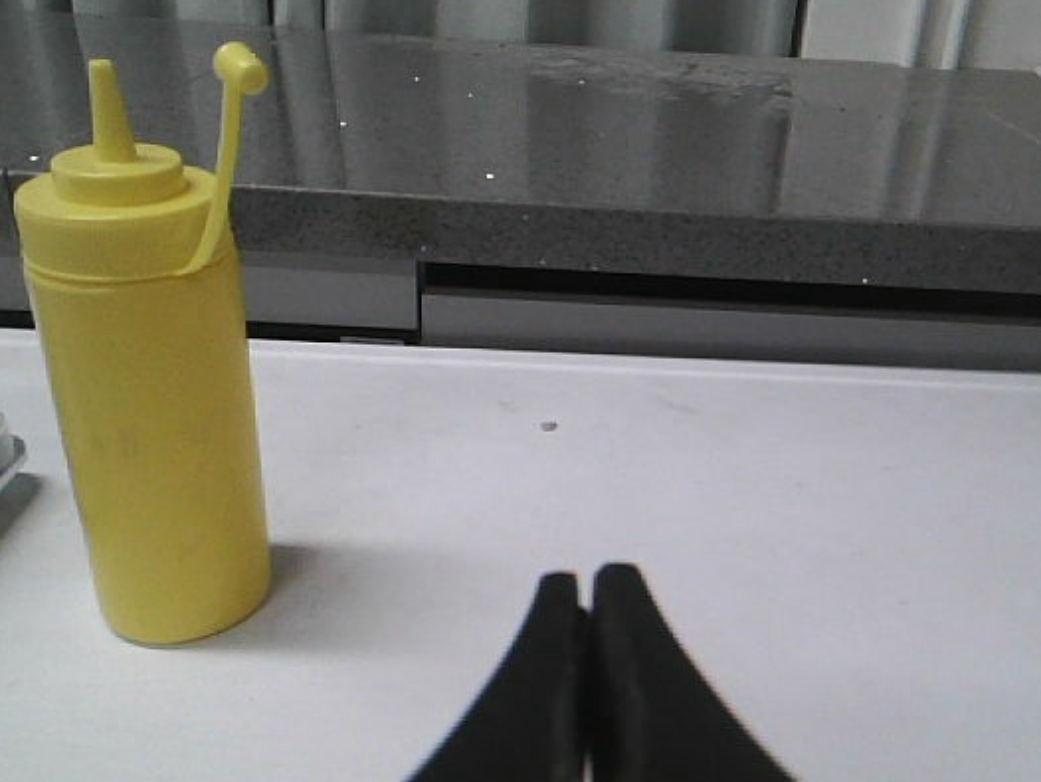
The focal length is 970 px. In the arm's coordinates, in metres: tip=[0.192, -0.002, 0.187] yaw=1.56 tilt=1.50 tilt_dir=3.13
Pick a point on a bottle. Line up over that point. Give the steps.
Bottle: pixel (129, 252)
Spot straight below the gripper: below the image
Error right in the image ≈ -0.142 m
Error up in the image ≈ 0.189 m
Image right, in the arm's axes = (cos(yaw), sin(yaw)) = (cos(1.56), sin(1.56)) = (0.011, 1.000)
Image up, in the arm's axes = (-sin(yaw), cos(yaw)) = (-1.000, 0.011)
Move = error right × image right + error up × image up = -0.142 × (0.011, 1.000) + 0.189 × (-1.000, 0.011) = (-0.191, -0.140) m
Goal = tip + move = (0.192, -0.002) + (-0.191, -0.140) = (0.001, -0.142) m
Distance to move = √((-0.191)² + (-0.140)²) = 0.237 m
Already lined up (within 0.02 m)? 0.237 ≥ 0.02, so no
